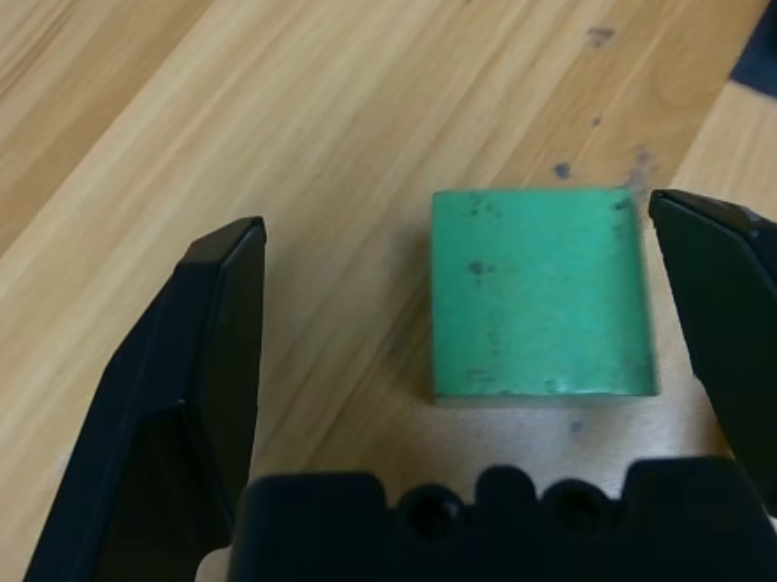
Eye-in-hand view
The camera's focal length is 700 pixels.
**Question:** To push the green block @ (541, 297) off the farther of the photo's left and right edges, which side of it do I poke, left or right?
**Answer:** right

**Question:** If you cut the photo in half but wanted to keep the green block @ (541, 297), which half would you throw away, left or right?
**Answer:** left

